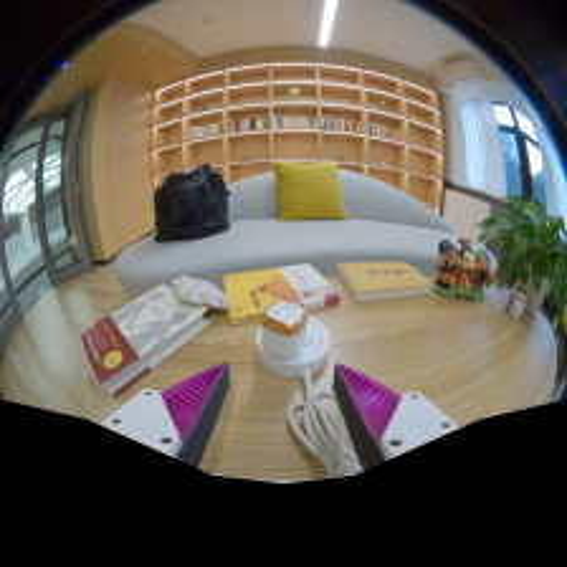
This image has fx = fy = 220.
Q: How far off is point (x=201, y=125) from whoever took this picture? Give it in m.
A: 2.15 m
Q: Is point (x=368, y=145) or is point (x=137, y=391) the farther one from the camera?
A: Point (x=368, y=145)
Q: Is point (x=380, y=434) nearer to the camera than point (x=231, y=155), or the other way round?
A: Point (x=380, y=434)
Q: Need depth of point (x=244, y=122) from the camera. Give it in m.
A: 2.16 m
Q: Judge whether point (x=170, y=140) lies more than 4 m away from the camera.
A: No
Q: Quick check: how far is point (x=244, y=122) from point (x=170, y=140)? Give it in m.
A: 1.05 m
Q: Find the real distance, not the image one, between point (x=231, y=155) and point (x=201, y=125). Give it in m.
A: 0.64 m
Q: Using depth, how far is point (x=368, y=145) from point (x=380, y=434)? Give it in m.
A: 2.82 m
